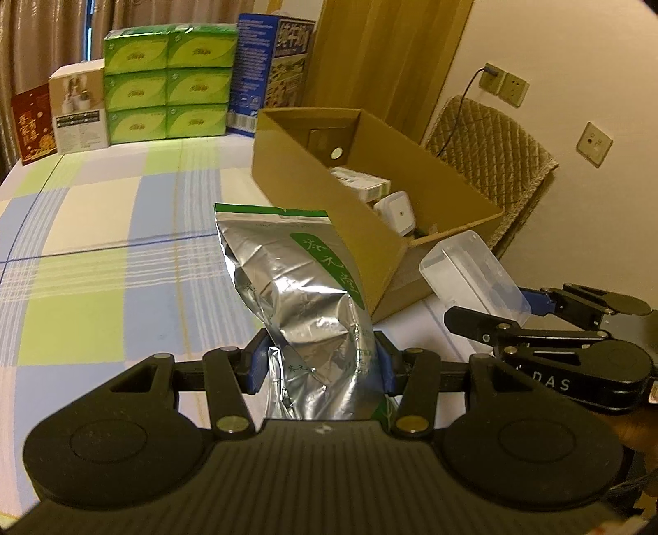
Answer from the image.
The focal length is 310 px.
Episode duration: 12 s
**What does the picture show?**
A black gripper holds a shiny silver pouch over a table with a cloth, an open cardboard box and several packages, while another gripper holds a clear plastic container.

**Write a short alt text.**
A gripper holds a silver foil pouch beside an open cardboard box on a table.

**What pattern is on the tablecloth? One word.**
Plaid

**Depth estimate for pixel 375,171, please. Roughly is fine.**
around 55 centimeters

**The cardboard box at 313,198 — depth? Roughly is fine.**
around 36 centimeters

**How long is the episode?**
The episode lasts 12 seconds.

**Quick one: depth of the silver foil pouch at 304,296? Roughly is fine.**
around 13 centimeters

